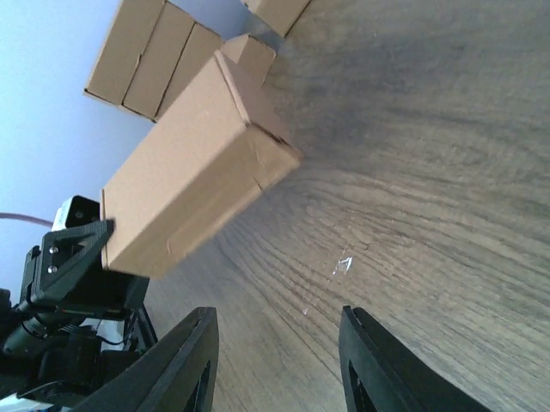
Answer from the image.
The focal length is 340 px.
quick check: pixel [190, 106] or pixel [373, 89] closer to cam?
Pixel [190, 106] is nearer.
13 centimeters: is pixel [182, 375] farther than that from the camera?
No.
What's the camera depth reading for pixel [21, 77]?
Around 57.8 centimeters.
How far away from the viewer does pixel [290, 99] sit?
About 45.0 centimeters.
How far from the camera would you say pixel [181, 179] is?
That's 24.5 centimeters.
From this vantage point, how far off is pixel [152, 220]?
About 25.4 centimeters.
